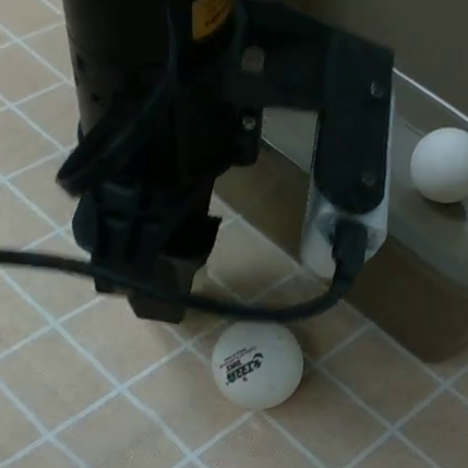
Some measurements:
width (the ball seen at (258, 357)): 39 mm
